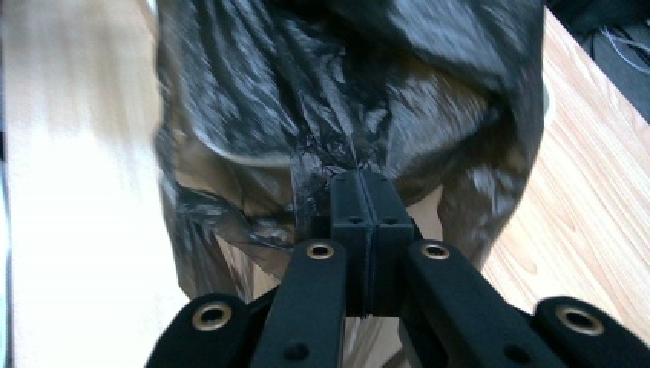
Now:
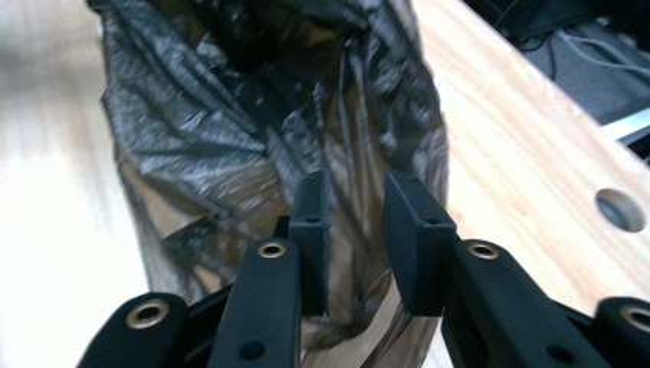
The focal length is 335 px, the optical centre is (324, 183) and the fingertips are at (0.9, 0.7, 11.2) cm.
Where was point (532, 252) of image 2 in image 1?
[579, 271]
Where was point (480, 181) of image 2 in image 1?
[532, 189]
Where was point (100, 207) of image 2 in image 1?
[127, 169]
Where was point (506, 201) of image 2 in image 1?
[554, 213]
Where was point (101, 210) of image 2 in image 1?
[128, 172]
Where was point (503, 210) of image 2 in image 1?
[551, 222]
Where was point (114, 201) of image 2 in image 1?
[142, 166]
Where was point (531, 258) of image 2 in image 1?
[577, 277]
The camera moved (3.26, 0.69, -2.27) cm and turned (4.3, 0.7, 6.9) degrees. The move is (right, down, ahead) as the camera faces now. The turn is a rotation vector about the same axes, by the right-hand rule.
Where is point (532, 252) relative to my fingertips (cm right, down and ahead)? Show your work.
Same point in image 1: (579, 271)
Lens distortion: small
Without the rotation = (579, 271) rotated by (-4.3, -0.7, -6.9) degrees = (588, 266)
Shift in x = 588 - 532 = 56 px
Pixels from centre = 588 - 324 = 264 px
Depth = (focal length × move right - pixels from centre × move ahead) / shift = (335 × 3.26 - 264 × (-2.27)) / 56 = (1092.1 - (-599.28)) / 56 = 1691.38 / 56 = 30.2 cm
Right of the camera ≈ 19.0 cm
Down from the camera ≈ 6.3 cm
Offset = (right, down, depth) - fingertips = (19.0, 6.3, 30.2) - (0.9, 0.7, 11.2) = (18.1, 5.6, 19.0) cm
Between the fingers? no
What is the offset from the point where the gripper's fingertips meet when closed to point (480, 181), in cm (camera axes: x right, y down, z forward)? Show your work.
Same point in image 1: (532, 189)
Lens distortion: small
Without the rotation = (532, 189) rotated by (-4.3, -0.7, -6.9) degrees = (527, 189)
Shift in x = 527 - 480 = 47 px
Pixels from centre = 527 - 324 = 203 px
Depth = (focal length × move right - pixels from centre × move ahead) / shift = (335 × 3.26 - 203 × (-2.27)) / 47 = (1092.1 - (-460.81)) / 47 = 1552.91 / 47 = 33.0 cm
Right of the camera = (x - centre x) × depth / focal length = (480 - 324) × 33.0 / 335 = 15.4 cm
Down from the camera = (y - centre y) × depth / focal length = (181 - 183) × 33.0 / 335 = -0.2 cm
Offset = (right, down, depth) - fingertips = (15.4, -0.2, 33.0) - (0.9, 0.7, 11.2) = (14.5, -0.9, 21.8) cm
Between the fingers? no
